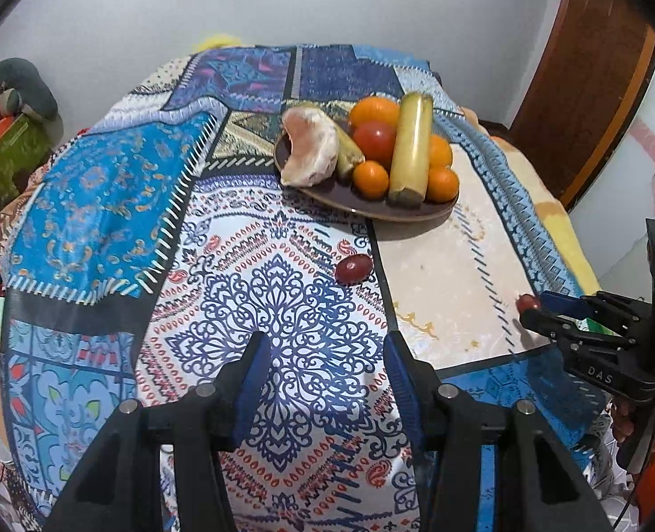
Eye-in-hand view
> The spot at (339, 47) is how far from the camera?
47.6 centimeters
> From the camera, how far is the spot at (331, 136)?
21.0 centimeters
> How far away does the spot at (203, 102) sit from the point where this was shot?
29.1 centimeters
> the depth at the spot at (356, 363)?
16.2 centimeters
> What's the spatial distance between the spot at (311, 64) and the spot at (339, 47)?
11.0 centimeters
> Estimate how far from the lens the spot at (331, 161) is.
20.7 centimeters
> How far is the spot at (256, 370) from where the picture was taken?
10.1 centimeters
